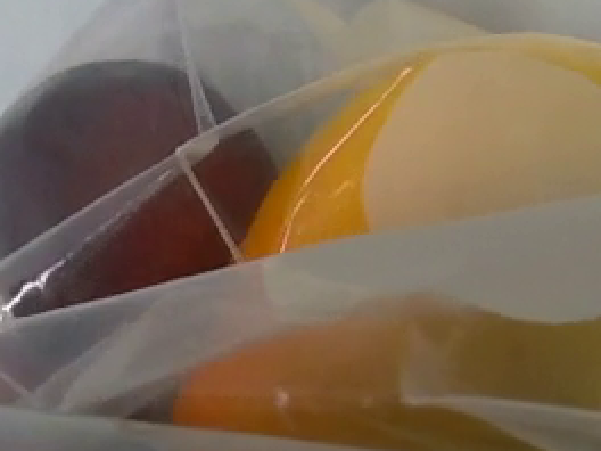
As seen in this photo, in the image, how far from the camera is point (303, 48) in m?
0.175

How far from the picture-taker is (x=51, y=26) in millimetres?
204

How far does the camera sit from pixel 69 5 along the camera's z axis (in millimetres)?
202

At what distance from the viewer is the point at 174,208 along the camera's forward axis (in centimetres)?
13.8

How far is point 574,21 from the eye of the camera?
16.1 cm

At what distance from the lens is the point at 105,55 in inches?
7.68

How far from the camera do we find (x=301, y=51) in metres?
0.175

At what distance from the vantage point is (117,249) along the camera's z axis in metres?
0.137

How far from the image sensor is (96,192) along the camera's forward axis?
14.6 centimetres
